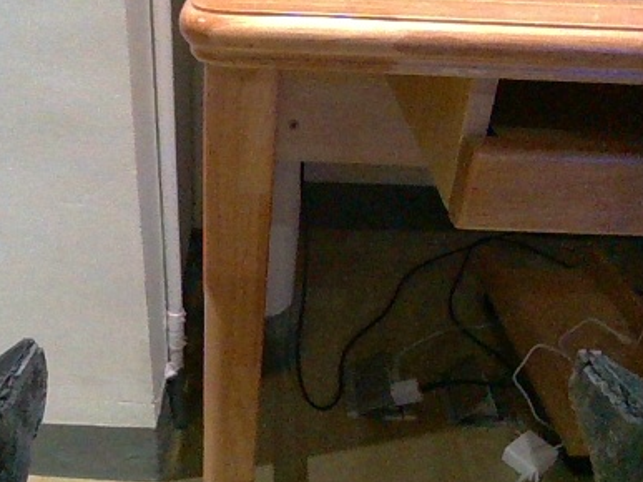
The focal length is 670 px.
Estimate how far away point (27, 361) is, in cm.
9.3
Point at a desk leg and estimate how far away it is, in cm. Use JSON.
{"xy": [240, 95], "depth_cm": 33.4}
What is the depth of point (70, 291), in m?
0.785
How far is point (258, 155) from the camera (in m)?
0.354
